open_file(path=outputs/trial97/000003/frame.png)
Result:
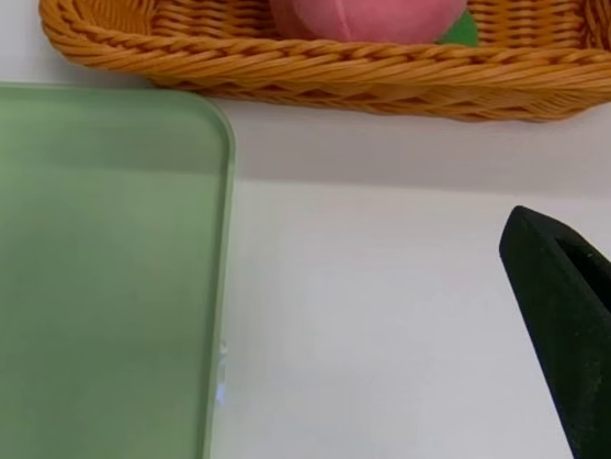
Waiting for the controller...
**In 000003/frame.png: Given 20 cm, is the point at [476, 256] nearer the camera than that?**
No

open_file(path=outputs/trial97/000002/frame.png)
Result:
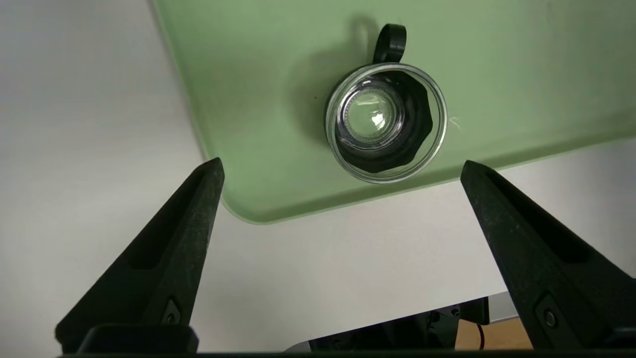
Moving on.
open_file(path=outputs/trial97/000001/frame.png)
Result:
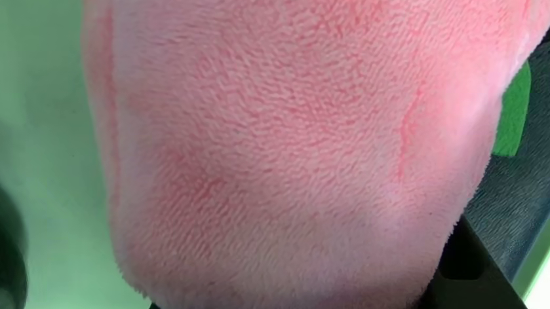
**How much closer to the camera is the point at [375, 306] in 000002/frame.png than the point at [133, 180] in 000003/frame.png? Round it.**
5 cm

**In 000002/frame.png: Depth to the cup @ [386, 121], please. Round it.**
25 cm

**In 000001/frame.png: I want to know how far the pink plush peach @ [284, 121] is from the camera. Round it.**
6 cm

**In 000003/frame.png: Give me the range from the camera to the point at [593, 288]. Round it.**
11 cm

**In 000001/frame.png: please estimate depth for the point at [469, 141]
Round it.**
7 cm

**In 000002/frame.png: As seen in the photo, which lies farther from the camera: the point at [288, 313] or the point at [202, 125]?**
The point at [288, 313]

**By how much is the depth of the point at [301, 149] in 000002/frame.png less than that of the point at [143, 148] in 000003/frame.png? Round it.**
12 cm

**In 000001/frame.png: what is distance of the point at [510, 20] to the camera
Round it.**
6 cm

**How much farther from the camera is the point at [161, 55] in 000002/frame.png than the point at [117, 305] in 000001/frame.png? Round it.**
4 cm

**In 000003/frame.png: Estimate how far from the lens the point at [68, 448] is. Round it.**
31 cm

